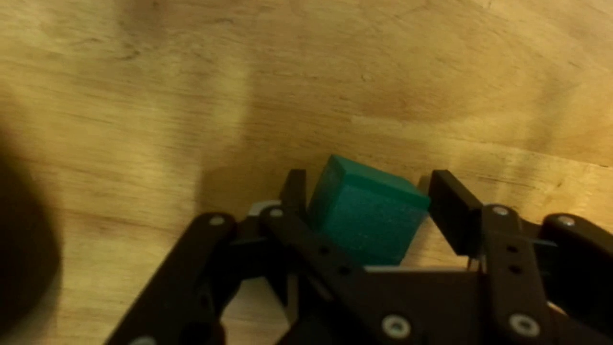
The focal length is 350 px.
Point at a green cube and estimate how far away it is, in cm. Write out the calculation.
Location: (369, 206)
Endpoints: (316, 187), (413, 236)
Size in pixels = sqrt((413 - 316)^2 + (236 - 187)^2) = 109 px
Physical size ≈ 4.7 cm
Distance from the camera = focal length * physical size / size in pixels = 350 * 4.7 / 109 = 15.1 cm
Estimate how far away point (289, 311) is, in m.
0.104
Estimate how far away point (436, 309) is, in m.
0.082
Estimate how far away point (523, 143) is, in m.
0.178
